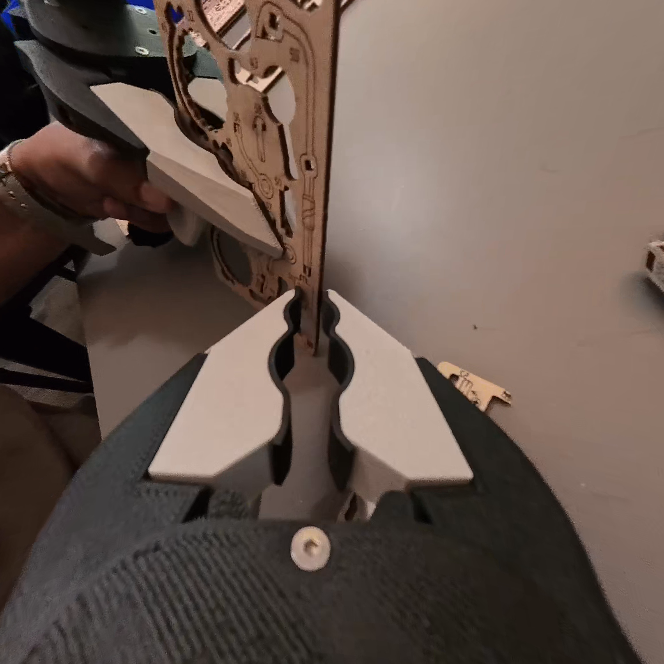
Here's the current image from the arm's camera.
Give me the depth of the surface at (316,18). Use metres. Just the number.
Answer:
0.077
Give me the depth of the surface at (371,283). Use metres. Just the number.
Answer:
0.178
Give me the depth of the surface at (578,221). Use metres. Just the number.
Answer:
0.150
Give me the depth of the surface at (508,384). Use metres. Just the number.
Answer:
0.142
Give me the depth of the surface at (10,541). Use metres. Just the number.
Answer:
0.180
